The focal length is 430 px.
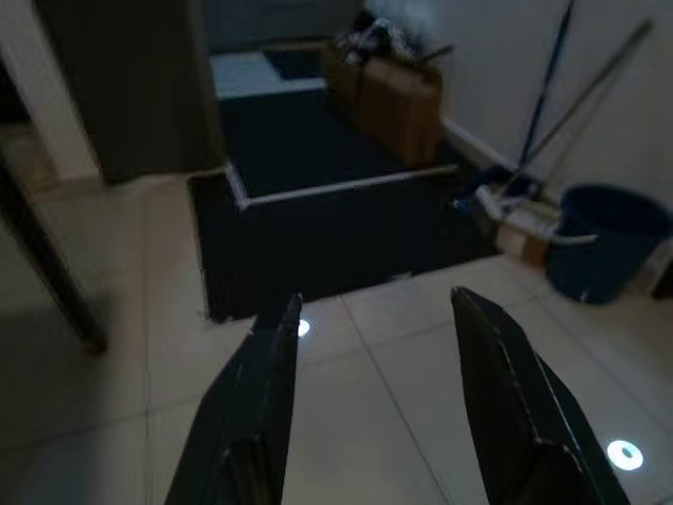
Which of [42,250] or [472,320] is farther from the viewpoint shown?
[42,250]

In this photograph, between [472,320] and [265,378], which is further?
[472,320]

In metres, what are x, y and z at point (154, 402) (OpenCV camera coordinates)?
(-0.443, 0.357, 1.005)

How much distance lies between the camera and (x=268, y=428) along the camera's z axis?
67mm

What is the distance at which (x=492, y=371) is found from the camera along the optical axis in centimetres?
8.0

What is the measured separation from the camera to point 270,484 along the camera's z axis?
6.6 centimetres

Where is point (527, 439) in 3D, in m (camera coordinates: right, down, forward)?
(0.029, 0.029, 0.066)

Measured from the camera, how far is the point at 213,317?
1202 mm

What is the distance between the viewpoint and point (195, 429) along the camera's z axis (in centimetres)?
7.6

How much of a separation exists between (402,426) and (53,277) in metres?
0.85

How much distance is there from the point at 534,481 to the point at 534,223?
144.3cm

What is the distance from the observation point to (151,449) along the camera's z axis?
0.92m

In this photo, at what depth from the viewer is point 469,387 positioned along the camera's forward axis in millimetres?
94

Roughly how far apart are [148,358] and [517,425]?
1180mm

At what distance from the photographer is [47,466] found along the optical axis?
0.90m

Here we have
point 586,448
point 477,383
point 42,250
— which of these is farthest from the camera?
point 42,250

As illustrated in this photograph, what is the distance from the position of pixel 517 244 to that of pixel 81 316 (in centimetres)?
127.1

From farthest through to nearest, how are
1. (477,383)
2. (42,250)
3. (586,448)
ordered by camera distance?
(42,250), (477,383), (586,448)

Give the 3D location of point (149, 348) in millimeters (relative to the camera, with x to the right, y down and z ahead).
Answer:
(-504, 257, 1121)

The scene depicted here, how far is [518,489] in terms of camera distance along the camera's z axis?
7.2 centimetres

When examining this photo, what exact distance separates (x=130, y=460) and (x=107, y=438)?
83 mm
